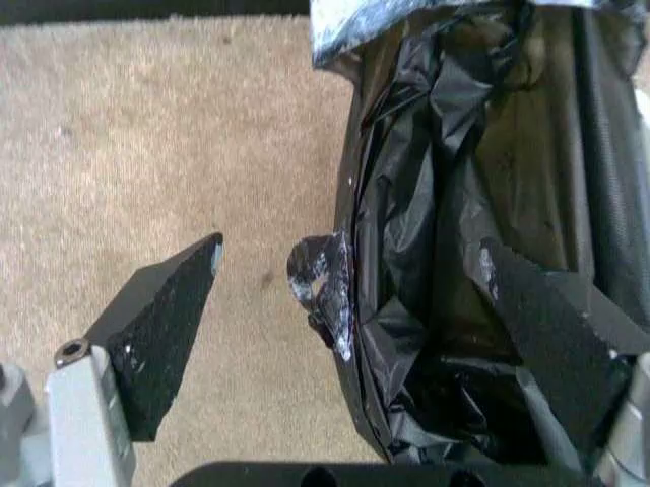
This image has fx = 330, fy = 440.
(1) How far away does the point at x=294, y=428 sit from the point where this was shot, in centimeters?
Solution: 41.5 centimeters
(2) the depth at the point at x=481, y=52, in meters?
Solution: 0.211 meters
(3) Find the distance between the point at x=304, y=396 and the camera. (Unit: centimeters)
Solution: 42.5 centimeters
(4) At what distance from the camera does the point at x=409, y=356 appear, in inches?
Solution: 6.6 inches
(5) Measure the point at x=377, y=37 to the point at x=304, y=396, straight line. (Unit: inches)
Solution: 12.9 inches
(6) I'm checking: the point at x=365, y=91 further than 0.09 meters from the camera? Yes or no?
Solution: yes
